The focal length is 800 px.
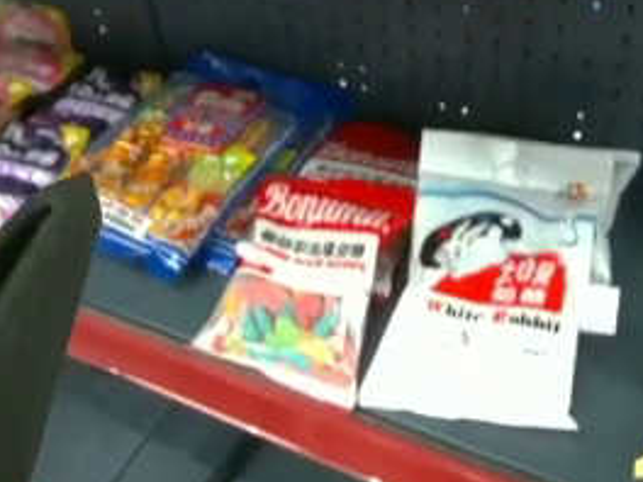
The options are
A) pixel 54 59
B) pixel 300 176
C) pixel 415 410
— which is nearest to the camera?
pixel 415 410

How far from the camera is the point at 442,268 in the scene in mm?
560

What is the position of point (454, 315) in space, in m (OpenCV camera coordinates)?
(0.091, 0.050, 0.541)

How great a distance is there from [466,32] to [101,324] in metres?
0.369

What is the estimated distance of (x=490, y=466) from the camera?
50.2 centimetres

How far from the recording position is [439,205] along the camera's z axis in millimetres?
591

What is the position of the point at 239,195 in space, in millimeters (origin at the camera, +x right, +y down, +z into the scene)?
(-65, -37, 660)

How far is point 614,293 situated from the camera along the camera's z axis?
1.771ft

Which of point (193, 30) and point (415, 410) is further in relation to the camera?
point (193, 30)

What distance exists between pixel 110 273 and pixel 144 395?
1.312ft

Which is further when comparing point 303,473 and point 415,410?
point 303,473

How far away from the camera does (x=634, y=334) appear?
551 mm

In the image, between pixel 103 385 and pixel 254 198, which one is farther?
pixel 103 385

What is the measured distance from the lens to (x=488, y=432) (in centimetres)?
51.2

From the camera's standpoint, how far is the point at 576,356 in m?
0.544

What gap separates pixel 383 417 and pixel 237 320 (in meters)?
0.130

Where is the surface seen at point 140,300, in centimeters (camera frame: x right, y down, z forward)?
(-13.8, 4.6, 62.0)

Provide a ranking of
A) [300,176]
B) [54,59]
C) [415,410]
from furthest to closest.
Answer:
[54,59] > [300,176] > [415,410]

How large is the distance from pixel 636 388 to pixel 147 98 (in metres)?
0.493

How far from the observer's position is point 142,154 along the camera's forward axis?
0.697 metres

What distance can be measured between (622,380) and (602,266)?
0.089 meters

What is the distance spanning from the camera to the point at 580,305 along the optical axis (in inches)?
20.99

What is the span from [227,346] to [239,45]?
0.330 meters
